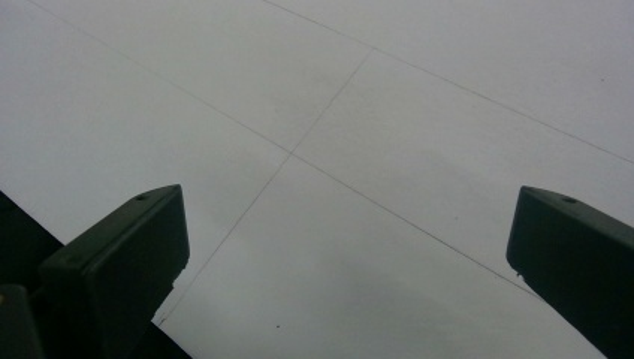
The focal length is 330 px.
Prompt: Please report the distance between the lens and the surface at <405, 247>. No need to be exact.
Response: From the lens, the surface at <405, 247> is about 6 in away.

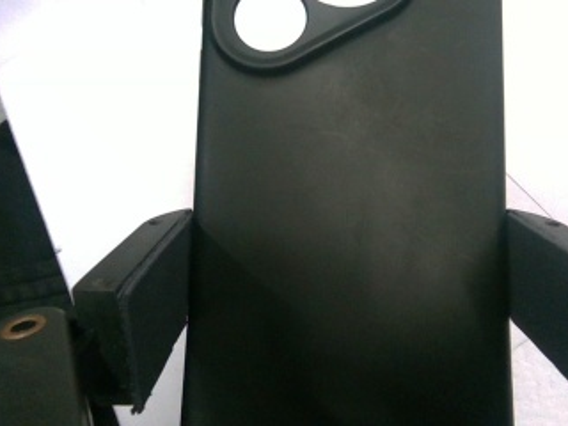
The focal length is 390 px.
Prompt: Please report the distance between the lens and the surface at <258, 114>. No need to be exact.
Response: From the lens, the surface at <258, 114> is about 3 in away.

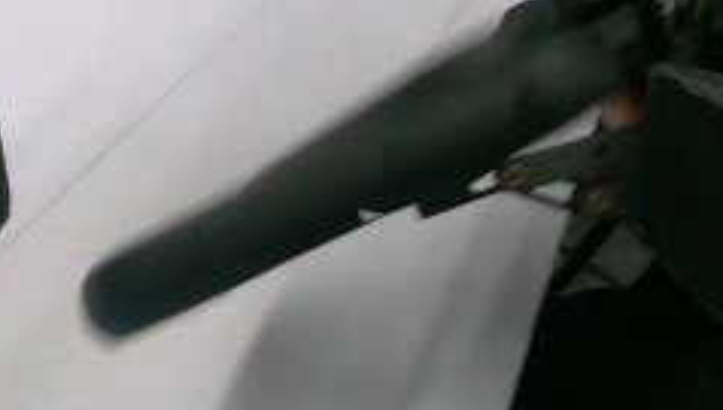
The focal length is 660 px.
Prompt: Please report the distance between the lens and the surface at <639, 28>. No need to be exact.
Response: From the lens, the surface at <639, 28> is about 7 in away.

